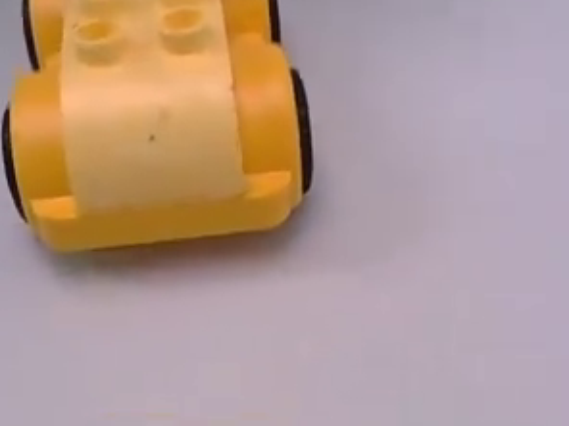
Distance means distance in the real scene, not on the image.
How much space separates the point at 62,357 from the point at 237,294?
0.122 feet

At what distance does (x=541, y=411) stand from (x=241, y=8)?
0.106 meters

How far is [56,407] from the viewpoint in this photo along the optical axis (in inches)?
5.28

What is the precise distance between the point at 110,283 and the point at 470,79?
10.6cm

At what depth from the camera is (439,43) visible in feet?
0.698

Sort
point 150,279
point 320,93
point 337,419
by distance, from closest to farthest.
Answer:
point 337,419 → point 150,279 → point 320,93

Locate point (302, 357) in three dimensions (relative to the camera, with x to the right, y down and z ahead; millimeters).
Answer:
(3, 28, 142)

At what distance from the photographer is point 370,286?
15.4 cm

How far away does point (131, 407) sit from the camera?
0.134 m

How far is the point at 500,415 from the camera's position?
13.3cm

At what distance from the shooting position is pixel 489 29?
216mm

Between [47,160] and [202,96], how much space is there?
3.2 centimetres

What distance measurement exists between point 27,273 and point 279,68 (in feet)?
0.223

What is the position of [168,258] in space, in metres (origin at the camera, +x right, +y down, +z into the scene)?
(-0.025, 0.010, 0.160)

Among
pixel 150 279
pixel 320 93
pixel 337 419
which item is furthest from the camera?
pixel 320 93

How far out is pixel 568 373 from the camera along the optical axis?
5.49 inches

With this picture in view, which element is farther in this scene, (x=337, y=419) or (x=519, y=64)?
(x=519, y=64)

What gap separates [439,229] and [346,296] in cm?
2.7

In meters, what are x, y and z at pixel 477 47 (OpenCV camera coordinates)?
(0.050, -0.043, 0.211)

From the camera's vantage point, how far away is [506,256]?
0.159 m

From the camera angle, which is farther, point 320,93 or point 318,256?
point 320,93

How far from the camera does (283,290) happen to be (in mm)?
153
